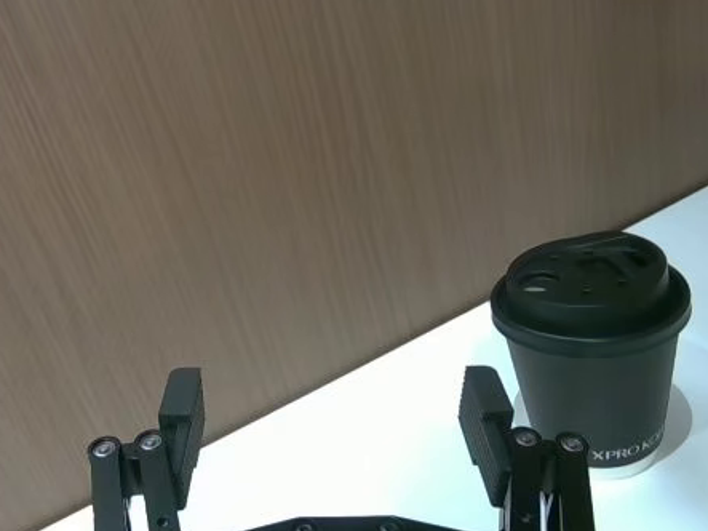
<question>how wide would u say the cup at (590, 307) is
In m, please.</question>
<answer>approx. 0.078 metres</answer>
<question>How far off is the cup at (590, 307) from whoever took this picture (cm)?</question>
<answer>approx. 27.1 centimetres</answer>
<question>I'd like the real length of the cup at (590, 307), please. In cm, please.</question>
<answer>approx. 12.0 centimetres</answer>
